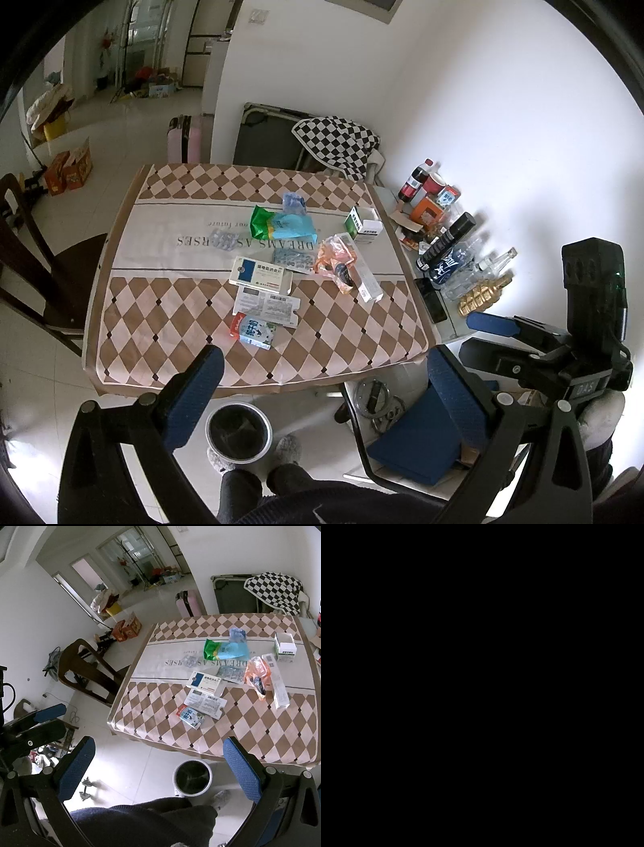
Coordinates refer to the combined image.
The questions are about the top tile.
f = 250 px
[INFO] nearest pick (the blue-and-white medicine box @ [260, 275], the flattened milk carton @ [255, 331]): flattened milk carton
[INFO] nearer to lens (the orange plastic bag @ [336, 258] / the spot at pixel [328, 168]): orange plastic bag @ [336, 258]
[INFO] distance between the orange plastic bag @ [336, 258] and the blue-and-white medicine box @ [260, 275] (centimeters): 23.8
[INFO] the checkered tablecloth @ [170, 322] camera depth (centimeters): 49.2
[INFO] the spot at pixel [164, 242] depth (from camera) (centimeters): 59.6
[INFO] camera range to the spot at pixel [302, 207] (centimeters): 81.8
